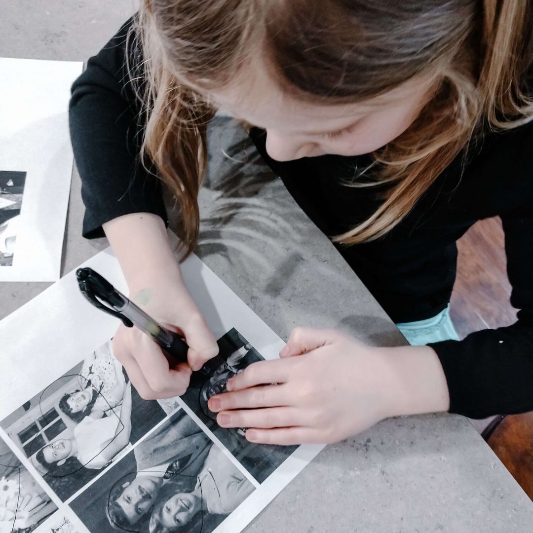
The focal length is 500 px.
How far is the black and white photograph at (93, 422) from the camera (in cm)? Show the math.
Edge pixels: (30, 463), (129, 381)
Real size: about 11.1 cm
Size in pixels = sqrt((129 - 30)^2 + (463 - 381)^2) = 129 px
Depth = focal length * real size / size in pixels = 500 * 11.1 / 129 = 43.0 cm
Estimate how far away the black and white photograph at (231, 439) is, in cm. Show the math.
Edge pixels: (209, 366), (291, 455)
Real size: about 10.7 cm
Size in pixels = sqrt((291 - 209)^2 + (455 - 366)^2) = 121 px
Depth = focal length * real size / size in pixels = 500 * 10.7 / 121 = 44.2 cm
